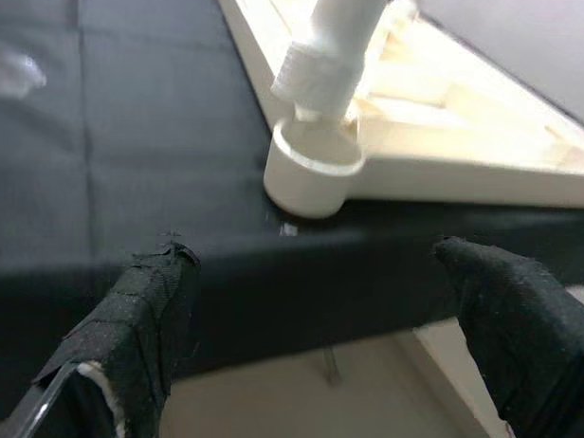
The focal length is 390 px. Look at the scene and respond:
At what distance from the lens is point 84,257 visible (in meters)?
0.168

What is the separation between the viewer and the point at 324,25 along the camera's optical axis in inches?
8.03

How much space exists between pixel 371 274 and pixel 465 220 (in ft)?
0.292

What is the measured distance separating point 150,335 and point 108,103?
9.28 inches

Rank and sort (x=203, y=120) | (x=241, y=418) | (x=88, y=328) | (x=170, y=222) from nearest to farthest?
(x=88, y=328) → (x=170, y=222) → (x=203, y=120) → (x=241, y=418)

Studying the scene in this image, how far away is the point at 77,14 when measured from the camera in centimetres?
35.1

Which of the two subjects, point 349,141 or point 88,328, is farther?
point 349,141

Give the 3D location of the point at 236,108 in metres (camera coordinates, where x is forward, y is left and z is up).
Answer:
(0.304, 0.044, 0.087)

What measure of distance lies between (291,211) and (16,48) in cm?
23.8

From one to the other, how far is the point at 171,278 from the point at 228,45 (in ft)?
1.206

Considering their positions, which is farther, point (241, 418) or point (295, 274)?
point (241, 418)

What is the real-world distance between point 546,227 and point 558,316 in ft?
0.949

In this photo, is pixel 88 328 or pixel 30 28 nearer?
pixel 88 328

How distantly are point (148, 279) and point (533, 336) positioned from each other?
74 millimetres

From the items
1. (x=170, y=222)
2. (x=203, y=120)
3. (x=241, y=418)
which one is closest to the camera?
(x=170, y=222)

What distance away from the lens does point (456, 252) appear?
97mm

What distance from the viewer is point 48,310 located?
0.162 m

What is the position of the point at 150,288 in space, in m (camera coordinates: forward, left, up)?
(0.075, 0.028, -0.014)

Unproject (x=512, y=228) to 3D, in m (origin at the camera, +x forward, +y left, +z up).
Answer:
(0.284, -0.164, -0.007)

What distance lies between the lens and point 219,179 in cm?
23.3

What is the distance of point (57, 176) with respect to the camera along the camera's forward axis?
19.9cm

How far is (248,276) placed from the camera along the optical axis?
0.198 metres

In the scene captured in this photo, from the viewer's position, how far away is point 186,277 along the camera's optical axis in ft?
0.296
